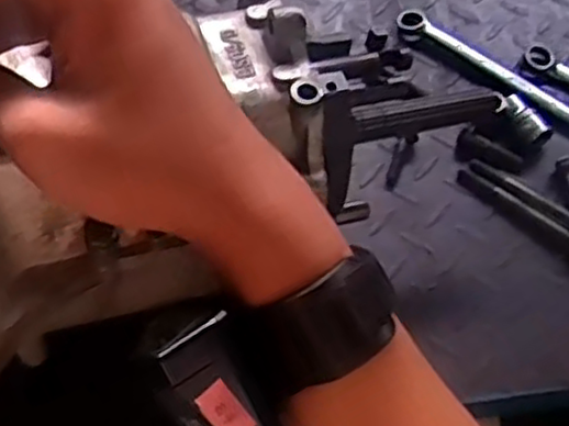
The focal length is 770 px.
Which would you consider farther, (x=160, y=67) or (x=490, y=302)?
(x=490, y=302)

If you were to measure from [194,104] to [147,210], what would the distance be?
0.039 meters

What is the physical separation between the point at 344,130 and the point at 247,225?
149 mm

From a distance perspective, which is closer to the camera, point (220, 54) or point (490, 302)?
point (220, 54)

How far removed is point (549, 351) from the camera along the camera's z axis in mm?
478

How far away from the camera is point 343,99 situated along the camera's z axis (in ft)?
1.283

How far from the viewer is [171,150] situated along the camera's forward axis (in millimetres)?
251

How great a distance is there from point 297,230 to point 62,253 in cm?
14.9

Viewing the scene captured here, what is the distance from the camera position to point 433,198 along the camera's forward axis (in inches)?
21.49

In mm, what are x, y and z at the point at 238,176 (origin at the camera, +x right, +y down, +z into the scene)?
(-16, -12, 261)

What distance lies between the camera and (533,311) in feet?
1.599

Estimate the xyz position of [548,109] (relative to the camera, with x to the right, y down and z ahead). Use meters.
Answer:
(0.187, -0.072, 0.570)

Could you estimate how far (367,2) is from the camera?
625 mm

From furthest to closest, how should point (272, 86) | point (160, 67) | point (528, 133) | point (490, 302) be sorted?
1. point (528, 133)
2. point (490, 302)
3. point (272, 86)
4. point (160, 67)

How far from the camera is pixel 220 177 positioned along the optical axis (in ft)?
0.848

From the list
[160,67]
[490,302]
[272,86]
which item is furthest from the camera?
[490,302]

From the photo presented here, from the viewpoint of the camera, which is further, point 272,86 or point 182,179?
point 272,86

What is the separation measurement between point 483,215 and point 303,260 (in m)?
0.298

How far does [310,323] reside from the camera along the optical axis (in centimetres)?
27.3

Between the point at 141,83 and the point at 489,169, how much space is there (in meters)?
0.354

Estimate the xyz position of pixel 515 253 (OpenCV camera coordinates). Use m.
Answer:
(0.154, 0.028, 0.520)

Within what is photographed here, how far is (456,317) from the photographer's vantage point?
18.88 inches

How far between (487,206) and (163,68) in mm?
343
